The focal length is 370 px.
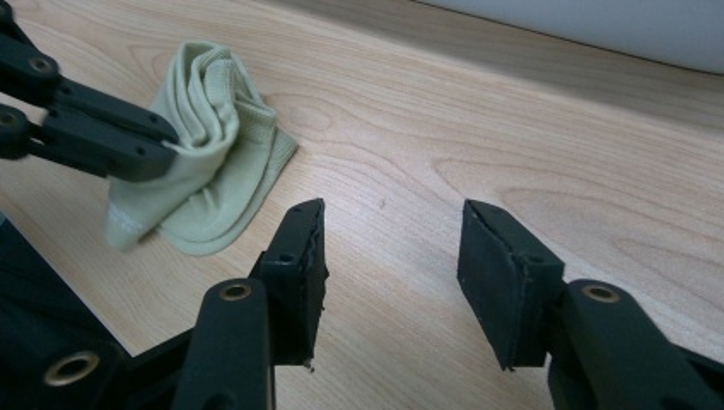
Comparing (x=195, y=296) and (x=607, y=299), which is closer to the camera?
(x=607, y=299)

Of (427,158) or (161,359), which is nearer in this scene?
(161,359)

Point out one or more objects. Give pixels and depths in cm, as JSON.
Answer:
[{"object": "sock", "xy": [217, 128], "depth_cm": 15.7}]

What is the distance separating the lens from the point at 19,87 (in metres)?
0.13

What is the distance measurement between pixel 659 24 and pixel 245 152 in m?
0.17

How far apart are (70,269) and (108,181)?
49mm

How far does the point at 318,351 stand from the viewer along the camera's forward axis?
0.14m

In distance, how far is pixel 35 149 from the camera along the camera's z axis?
12.6 centimetres

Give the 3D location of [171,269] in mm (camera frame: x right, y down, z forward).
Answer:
(-87, 29, 169)

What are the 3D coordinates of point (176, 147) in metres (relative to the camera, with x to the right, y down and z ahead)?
(-0.076, -0.023, 0.153)

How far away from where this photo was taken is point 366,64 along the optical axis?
182mm

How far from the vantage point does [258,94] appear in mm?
182

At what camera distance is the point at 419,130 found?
15.9 centimetres

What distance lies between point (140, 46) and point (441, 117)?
8.30 inches

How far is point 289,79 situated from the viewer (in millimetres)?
193

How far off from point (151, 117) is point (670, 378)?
175 mm

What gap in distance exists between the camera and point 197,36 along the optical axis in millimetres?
231

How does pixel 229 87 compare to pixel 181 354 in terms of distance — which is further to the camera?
pixel 229 87
